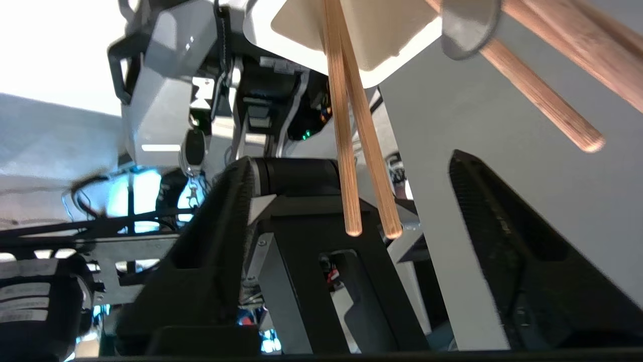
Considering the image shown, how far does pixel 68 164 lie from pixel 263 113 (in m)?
0.956

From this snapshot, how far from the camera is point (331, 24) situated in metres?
0.133

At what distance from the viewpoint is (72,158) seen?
3.928ft

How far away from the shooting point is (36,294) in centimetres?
30.9

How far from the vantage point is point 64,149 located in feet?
3.767

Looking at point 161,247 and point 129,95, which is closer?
point 161,247

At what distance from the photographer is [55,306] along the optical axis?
1.026ft

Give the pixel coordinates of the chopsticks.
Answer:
(347, 152)

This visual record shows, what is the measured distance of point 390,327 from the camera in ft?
1.233

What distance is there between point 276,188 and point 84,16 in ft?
2.206

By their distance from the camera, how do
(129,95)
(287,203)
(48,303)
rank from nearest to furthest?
(48,303) < (287,203) < (129,95)

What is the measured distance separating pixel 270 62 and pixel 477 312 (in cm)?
56.9

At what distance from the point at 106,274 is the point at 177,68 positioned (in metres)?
0.388

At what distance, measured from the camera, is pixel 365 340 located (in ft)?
1.387

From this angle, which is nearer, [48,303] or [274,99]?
[48,303]

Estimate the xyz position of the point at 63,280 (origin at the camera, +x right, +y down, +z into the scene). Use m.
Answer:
(-0.257, 0.096, 0.328)

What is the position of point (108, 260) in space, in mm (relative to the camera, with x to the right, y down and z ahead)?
(-231, 82, 357)

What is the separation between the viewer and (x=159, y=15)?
20.14 inches
